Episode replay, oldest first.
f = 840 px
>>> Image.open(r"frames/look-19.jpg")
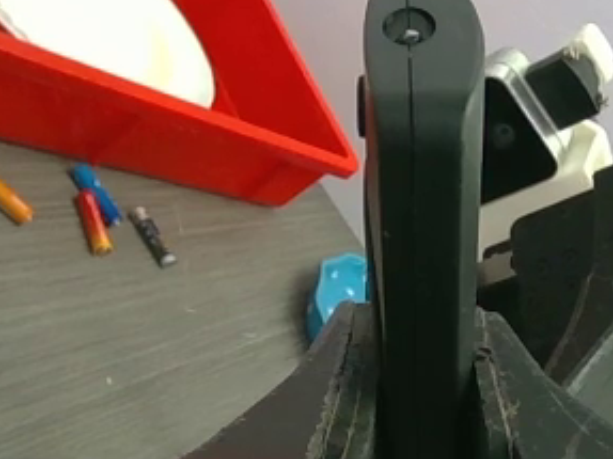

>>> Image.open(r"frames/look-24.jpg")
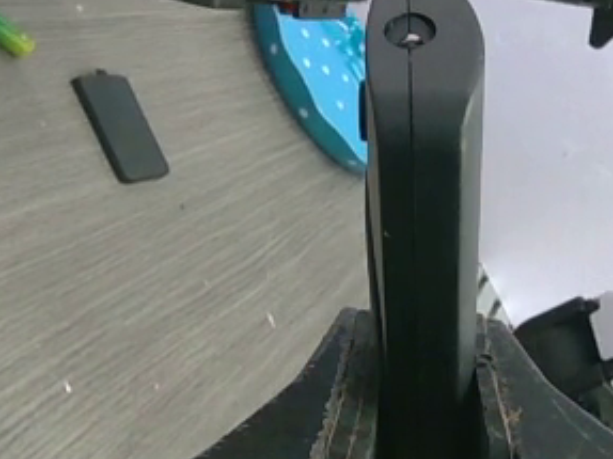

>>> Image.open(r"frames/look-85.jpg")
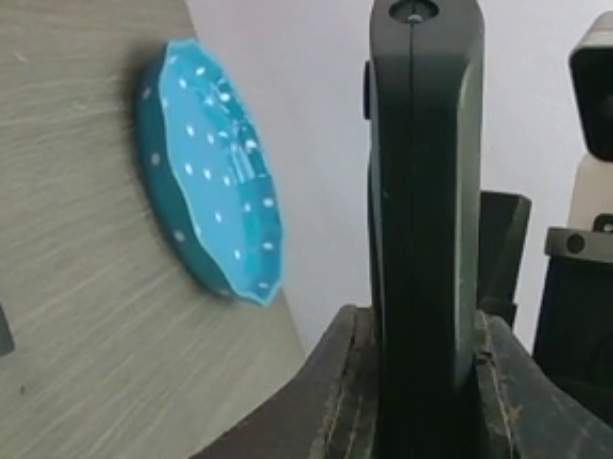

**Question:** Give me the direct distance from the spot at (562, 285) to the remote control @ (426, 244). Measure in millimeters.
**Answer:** 167

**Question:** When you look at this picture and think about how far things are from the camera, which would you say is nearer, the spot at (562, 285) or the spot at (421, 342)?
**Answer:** spot at (421, 342)

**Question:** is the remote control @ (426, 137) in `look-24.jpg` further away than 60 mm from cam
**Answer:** yes

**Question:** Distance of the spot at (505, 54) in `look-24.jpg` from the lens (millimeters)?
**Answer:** 781

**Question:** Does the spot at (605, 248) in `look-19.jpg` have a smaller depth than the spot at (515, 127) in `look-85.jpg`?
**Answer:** yes

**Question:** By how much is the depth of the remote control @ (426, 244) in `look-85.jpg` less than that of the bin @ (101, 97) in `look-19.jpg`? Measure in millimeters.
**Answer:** 398

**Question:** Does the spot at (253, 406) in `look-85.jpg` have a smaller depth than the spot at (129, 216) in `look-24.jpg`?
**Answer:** no

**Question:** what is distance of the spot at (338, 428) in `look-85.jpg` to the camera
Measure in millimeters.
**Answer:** 91

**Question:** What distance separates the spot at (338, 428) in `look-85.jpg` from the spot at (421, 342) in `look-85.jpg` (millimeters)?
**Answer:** 16

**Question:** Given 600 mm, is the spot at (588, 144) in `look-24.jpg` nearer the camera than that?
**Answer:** no

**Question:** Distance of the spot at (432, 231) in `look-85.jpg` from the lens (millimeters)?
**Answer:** 94

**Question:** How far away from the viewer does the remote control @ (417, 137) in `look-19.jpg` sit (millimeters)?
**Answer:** 87

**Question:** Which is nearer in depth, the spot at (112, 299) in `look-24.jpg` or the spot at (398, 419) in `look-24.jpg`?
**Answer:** spot at (398, 419) in `look-24.jpg`

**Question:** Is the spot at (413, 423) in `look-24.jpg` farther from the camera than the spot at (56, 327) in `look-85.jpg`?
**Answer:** no

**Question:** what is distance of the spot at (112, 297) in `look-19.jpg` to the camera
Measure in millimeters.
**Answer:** 503

